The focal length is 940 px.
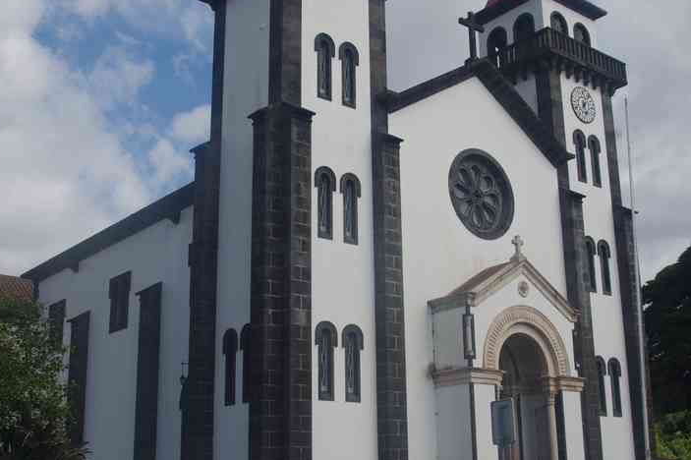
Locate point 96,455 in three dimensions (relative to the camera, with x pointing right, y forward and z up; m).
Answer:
(-7.89, 30.22, -7.17)

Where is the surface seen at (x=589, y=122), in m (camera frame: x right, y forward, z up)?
(8.63, 32.96, 3.81)

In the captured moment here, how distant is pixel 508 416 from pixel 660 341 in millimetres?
33667

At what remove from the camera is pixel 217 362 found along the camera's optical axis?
77.8 feet

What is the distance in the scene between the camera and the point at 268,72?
24274 millimetres

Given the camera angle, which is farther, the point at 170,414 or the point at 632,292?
the point at 632,292

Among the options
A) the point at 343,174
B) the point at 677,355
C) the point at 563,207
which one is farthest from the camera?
the point at 677,355

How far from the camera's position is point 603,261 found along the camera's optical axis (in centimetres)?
3148

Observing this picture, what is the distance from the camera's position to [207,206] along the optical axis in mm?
25011

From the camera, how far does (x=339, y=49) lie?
25.3 meters

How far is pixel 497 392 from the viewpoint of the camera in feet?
79.9

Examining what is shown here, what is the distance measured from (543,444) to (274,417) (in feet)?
29.4

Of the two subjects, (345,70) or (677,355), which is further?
(677,355)

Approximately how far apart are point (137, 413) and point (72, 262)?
408 inches

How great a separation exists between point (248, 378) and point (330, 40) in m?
9.27

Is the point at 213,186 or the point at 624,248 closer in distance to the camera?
the point at 213,186

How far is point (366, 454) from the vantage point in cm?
2267

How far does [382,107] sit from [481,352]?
707 cm

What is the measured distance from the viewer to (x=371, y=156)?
24826 mm

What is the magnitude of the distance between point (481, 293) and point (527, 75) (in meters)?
11.0

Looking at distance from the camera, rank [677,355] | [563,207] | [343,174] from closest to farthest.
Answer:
[343,174]
[563,207]
[677,355]

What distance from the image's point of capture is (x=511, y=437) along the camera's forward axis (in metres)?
14.2

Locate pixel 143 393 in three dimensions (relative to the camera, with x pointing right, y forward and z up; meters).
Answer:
(-5.77, 27.09, -4.67)
